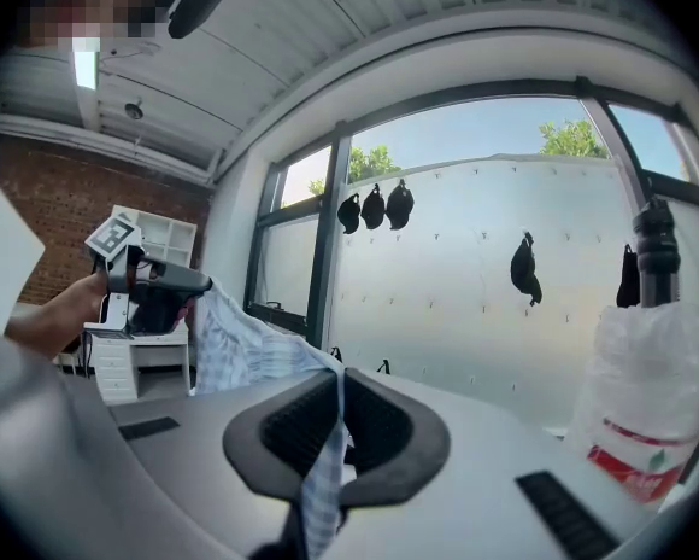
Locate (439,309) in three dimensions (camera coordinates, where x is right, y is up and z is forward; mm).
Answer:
(398, -130, 759)

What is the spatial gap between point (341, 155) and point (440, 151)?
2.132 feet

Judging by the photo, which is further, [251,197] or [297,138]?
[251,197]

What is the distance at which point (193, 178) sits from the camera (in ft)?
5.35

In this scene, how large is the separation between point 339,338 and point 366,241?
58.0cm

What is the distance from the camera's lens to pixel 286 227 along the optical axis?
56.15 inches

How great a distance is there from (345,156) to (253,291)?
1.37 meters

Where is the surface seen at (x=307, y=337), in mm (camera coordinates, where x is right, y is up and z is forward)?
(-248, -343, 1043)

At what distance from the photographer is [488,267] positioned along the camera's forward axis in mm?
660

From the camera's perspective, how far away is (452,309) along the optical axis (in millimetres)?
728

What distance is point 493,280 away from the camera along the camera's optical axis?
0.64 meters

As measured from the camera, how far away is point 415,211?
2.847 ft

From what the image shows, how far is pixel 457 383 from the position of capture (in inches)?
26.25

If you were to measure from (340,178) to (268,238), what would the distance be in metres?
0.88

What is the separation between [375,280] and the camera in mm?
953

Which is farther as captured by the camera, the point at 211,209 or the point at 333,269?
the point at 211,209

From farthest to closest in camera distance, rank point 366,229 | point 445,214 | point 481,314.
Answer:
point 366,229 → point 445,214 → point 481,314
